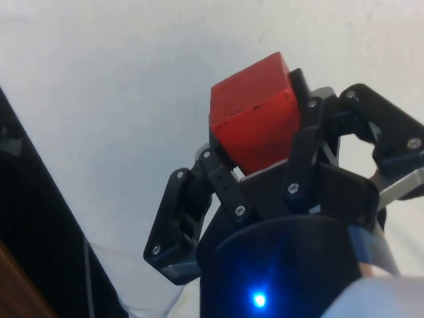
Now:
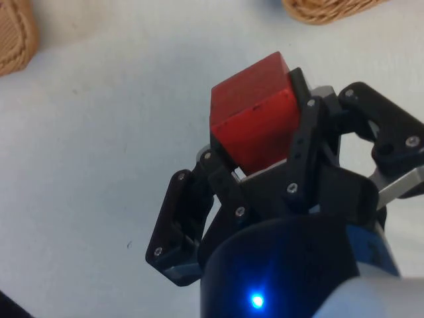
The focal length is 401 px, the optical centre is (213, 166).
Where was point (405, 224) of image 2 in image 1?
out of view
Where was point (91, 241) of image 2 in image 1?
[175, 146]
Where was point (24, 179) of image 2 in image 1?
[135, 46]
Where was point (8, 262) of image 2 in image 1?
[77, 148]
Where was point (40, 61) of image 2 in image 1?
out of view
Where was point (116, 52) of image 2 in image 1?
out of view
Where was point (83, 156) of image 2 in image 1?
[213, 34]
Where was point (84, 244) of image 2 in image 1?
[166, 148]
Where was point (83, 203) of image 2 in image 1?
[186, 95]
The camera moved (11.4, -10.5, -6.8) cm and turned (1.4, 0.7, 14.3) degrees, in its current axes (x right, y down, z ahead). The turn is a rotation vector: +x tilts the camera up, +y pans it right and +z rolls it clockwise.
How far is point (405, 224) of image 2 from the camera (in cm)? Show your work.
Match in image 1: out of view, so can't triangulate
Depth by eye: about 59.0 cm
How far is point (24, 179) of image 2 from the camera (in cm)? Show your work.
Match in image 1: (135, 46)
Lens distortion: small
Without the rotation = (135, 46) rotated by (-1.4, -0.7, -14.3) degrees = (105, 80)
Shift in y = 80 - 179 = -99 px
Pixels from centre = 80 - 166 = -86 px
Depth = (focal length * move down - pixels from centre * move ahead) / shift = (401 * (-10.5) - (-86) * (-6.8)) / (-99) = (-4210.5 - 584.8) / (-99) = -4795.3 / (-99) = 48.4 cm
